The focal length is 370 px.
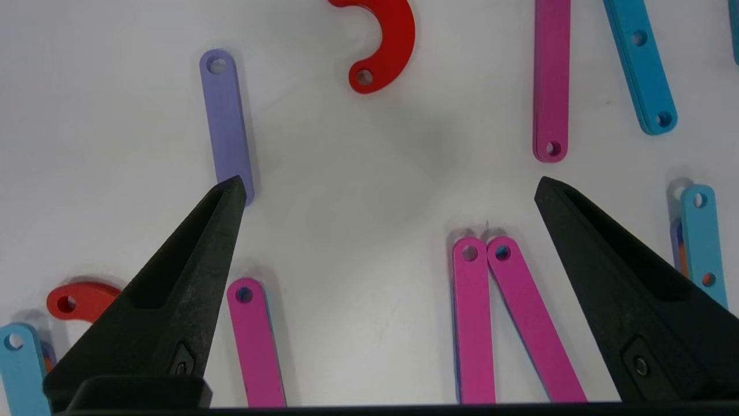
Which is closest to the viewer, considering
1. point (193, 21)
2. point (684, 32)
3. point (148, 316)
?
point (148, 316)

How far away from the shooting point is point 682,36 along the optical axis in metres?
0.23

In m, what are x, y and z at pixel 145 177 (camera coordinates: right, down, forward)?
(-0.125, -0.016, 0.210)

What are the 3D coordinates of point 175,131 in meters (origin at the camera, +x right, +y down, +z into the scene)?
(-0.108, -0.042, 0.210)

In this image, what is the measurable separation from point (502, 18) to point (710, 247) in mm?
189

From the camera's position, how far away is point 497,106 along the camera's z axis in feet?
0.73

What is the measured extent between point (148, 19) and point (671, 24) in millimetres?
311

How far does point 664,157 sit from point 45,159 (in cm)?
36.8

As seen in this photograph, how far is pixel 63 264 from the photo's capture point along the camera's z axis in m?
0.21

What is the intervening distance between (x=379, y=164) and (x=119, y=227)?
0.503ft

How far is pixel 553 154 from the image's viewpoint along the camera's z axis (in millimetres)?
222

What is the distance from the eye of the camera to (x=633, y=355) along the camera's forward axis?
77 mm

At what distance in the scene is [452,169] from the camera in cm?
22.3

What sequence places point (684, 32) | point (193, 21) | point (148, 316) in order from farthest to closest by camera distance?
1. point (684, 32)
2. point (193, 21)
3. point (148, 316)

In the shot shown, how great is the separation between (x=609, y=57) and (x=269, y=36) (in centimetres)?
20.5

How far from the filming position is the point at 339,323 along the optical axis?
0.22 metres

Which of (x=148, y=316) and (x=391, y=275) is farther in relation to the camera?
(x=391, y=275)

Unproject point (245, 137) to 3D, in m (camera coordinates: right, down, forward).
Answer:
(-0.068, -0.038, 0.211)

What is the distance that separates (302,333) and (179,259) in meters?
0.15

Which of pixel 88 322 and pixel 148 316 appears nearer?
pixel 148 316

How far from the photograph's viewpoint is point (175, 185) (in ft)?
0.69

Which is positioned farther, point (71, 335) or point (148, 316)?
point (71, 335)

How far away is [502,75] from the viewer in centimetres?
22.2
